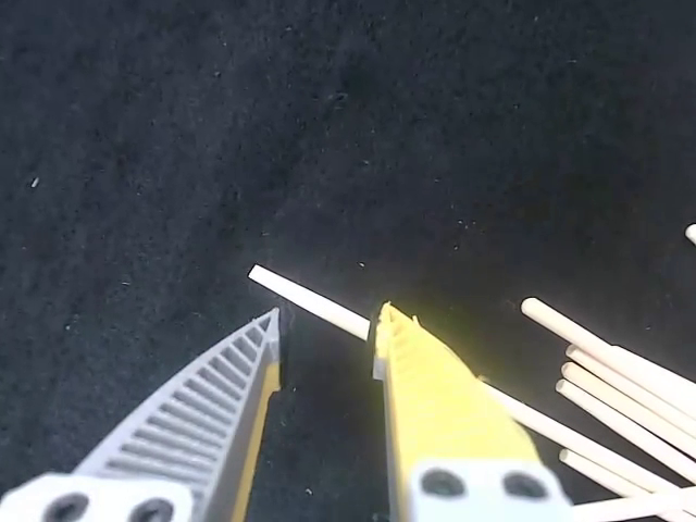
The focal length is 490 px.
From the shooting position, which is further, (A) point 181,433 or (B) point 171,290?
(B) point 171,290

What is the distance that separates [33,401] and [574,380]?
0.16 meters

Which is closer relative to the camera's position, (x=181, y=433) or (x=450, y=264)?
(x=181, y=433)

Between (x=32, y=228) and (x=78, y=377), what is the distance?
4.6 cm

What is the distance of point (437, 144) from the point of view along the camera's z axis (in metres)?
0.15

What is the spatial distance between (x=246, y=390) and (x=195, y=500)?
0.089ft

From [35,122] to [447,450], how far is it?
0.477ft

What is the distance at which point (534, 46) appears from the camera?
154mm

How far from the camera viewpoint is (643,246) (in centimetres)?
15.5

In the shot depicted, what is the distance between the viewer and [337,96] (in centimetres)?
15.1

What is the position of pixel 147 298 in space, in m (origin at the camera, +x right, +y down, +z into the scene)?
(-0.056, 0.013, 0.148)

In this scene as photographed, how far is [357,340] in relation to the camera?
5.93 inches

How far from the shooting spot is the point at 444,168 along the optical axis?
15.3 centimetres

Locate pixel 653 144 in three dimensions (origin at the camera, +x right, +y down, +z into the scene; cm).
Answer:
(9.9, -3.4, 15.5)

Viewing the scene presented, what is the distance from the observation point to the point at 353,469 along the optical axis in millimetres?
150

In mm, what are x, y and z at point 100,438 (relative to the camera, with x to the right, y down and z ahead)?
(-70, 55, 148)

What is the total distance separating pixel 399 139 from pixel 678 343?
4.24 inches

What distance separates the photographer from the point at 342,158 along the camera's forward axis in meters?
0.15

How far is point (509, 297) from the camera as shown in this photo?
15.4 centimetres

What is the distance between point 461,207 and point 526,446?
0.08 meters
